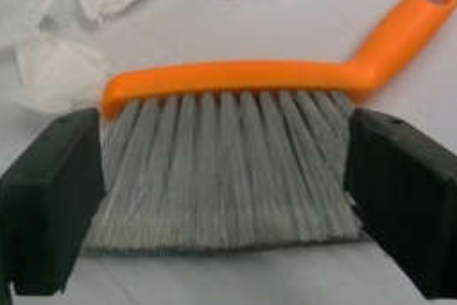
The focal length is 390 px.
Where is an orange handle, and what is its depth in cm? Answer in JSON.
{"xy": [413, 22], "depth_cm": 19.4}
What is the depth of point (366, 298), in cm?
13.4
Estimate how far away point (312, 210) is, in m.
0.139
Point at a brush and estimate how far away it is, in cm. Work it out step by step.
Location: (224, 144)
Edge pixels: (255, 61), (311, 242)
Span in the image = √((311 - 255)² + (242 - 61)²) = 189 px
Actual span ≈ 7.7 cm
Depth = focal length · actual span / span in the image = 390 · 7.7 / 189 = 15.9 cm
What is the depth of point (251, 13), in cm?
21.5
